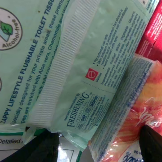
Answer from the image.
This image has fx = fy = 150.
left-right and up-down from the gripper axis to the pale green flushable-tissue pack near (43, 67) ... Left: 20mm, up: 52mm.
